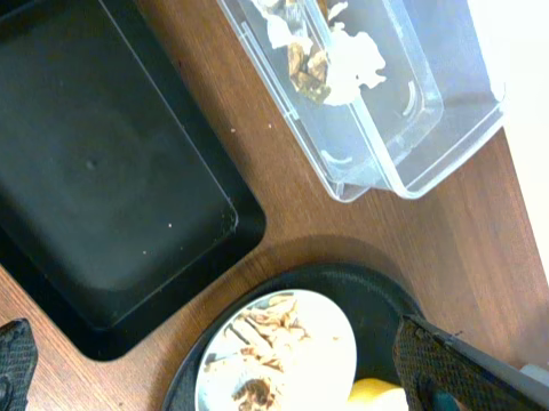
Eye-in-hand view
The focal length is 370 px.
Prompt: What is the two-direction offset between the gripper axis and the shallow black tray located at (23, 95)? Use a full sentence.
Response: Aligning the claw with the shallow black tray located at (23, 95) in the gripper frame takes 152 millimeters to the left and 24 millimeters up.

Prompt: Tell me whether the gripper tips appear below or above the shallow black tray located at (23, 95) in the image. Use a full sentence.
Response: The gripper tips appear below the shallow black tray located at (23, 95) in the image.

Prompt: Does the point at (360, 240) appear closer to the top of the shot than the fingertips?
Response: Yes.

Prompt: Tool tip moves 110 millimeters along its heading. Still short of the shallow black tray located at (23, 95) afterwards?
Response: Yes

